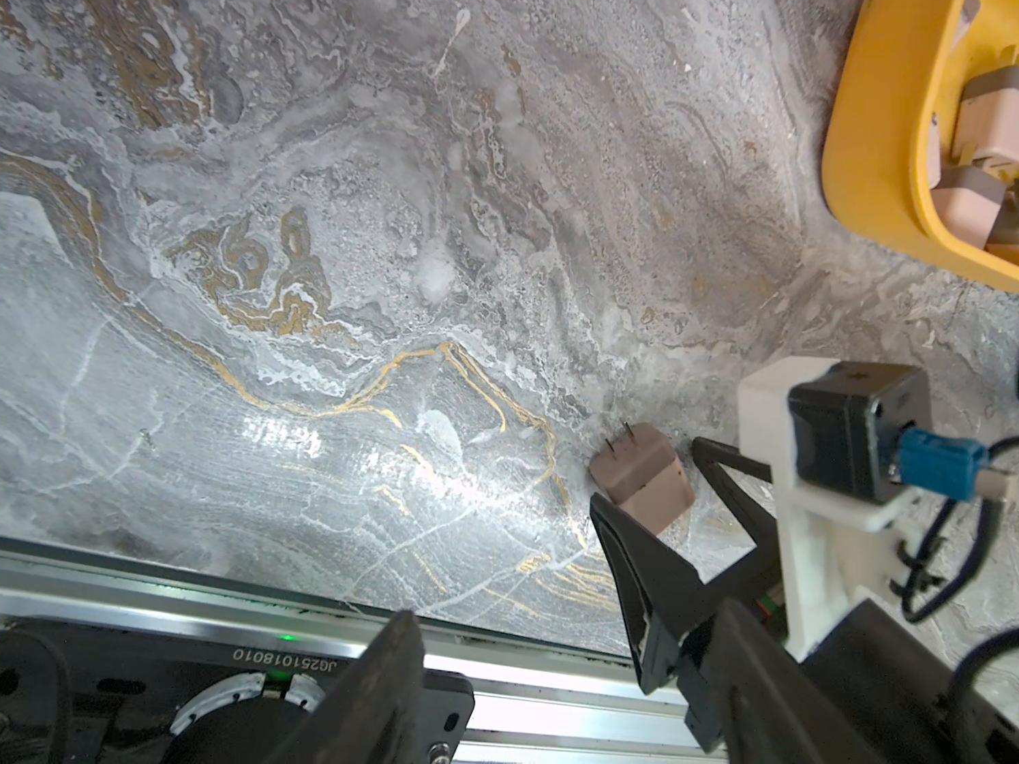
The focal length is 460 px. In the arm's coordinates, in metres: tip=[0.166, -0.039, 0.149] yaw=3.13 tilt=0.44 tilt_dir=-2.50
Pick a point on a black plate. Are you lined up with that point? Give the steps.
Black plate: at (138, 660)
Spot straight below the gripper: (467, 420)
Error right in the picture: about -0.138 m
Error up in the picture: about -0.082 m
Picture right, in the arm's axes = (cos(yaw), sin(yaw)) = (cos(3.13), sin(3.13)) = (-1.000, 0.012)
Picture up, in the arm's axes = (-sin(yaw), cos(yaw)) = (-0.012, -1.000)
Move = error right * picture right + error up * picture up = -0.138 * (-1.000, 0.012) + (-0.082) * (-0.012, -1.000) = (0.139, 0.080) m
Goal = tip + move = (0.166, -0.039) + (0.139, 0.080) = (0.305, 0.041) m
Distance to move = sqrt(0.139^2 + 0.080^2) = 0.160 m
Lined up (within 0.02 m)? 0.160 >= 0.02, so no
